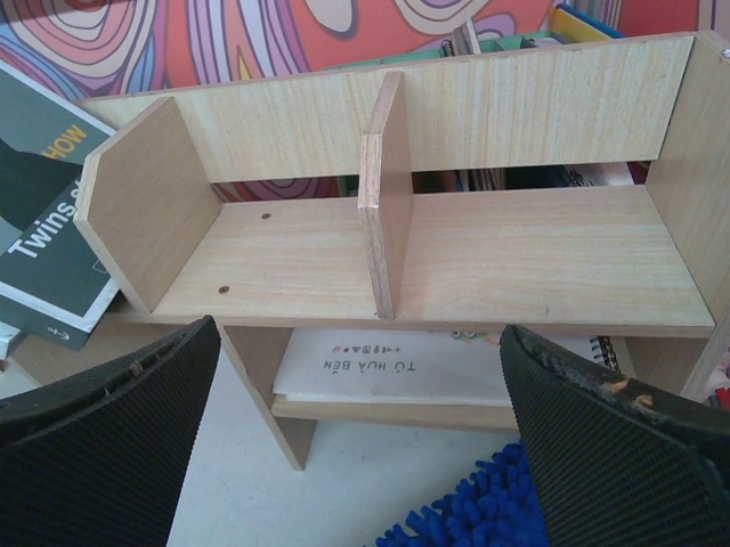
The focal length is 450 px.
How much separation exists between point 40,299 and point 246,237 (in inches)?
6.14

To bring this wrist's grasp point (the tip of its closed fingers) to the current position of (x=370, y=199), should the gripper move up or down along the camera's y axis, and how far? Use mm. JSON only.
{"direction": "up", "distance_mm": 58}

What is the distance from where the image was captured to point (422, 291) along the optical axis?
0.305 meters

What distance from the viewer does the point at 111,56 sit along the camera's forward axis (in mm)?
615

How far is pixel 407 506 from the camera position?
44.5 centimetres

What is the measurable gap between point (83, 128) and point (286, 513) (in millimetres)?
402

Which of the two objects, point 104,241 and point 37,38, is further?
point 37,38

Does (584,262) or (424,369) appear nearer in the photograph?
(584,262)

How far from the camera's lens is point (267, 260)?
36.1 cm

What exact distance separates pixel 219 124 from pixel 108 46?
0.380 meters

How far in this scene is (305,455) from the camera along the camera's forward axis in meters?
0.493

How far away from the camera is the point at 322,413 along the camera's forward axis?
39.7 centimetres

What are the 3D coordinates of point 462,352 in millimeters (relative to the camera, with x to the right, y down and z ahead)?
(87, 66, 398)

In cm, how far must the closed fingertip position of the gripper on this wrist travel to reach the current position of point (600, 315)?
18.4

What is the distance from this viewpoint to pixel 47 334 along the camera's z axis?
0.987 ft

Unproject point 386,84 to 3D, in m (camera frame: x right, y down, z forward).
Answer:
(0.015, -0.128, 0.297)

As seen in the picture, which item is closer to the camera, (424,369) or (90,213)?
(90,213)

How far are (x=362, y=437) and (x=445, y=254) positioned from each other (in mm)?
272

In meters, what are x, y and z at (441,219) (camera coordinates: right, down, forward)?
(0.062, -0.047, 0.361)

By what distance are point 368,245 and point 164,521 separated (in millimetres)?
170

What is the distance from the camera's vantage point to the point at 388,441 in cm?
49.8

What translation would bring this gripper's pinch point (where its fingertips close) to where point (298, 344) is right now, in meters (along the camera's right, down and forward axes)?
(-0.062, 0.047, 0.289)

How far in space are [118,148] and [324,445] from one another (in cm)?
36.4

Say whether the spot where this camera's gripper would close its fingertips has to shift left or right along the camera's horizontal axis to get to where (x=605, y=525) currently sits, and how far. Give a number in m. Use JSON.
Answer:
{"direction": "right", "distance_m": 0.048}

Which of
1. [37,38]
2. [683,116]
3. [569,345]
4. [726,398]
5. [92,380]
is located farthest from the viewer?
[37,38]

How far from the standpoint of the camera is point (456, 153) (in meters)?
0.349

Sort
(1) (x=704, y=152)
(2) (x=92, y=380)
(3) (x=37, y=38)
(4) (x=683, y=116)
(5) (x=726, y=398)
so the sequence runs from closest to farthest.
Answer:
(2) (x=92, y=380) < (1) (x=704, y=152) < (4) (x=683, y=116) < (5) (x=726, y=398) < (3) (x=37, y=38)
